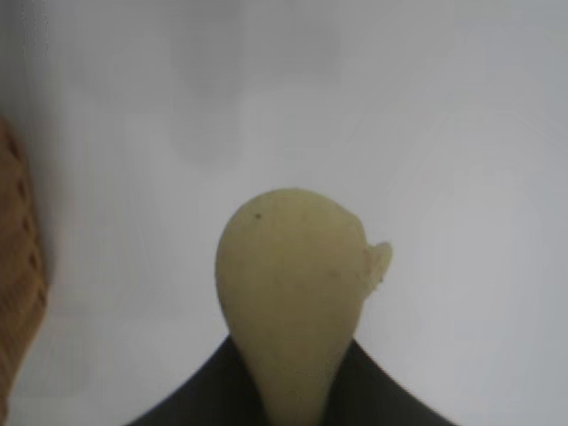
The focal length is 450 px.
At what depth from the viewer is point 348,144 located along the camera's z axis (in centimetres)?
23.8

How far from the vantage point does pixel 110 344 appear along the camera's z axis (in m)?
0.295

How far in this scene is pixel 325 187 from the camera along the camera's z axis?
24.7cm

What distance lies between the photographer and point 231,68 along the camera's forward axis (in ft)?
0.754

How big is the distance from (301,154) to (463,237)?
0.325 feet

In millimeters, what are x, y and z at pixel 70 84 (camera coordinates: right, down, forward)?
(-112, -63, 242)

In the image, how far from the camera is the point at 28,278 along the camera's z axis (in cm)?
26.3

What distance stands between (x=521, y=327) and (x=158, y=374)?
223 millimetres

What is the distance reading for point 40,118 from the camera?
9.83 inches

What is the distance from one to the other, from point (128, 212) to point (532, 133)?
219 mm

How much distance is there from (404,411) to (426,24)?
190 millimetres

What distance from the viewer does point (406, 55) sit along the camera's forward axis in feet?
0.719

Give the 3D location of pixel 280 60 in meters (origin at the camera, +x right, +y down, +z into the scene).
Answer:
(-0.002, -0.071, 0.226)

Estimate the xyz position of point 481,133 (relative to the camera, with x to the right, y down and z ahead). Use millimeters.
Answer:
(98, -36, 229)

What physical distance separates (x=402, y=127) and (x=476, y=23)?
5.6 cm

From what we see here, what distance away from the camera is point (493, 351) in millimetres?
268

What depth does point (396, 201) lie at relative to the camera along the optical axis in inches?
9.69

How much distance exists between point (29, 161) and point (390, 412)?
0.830 ft
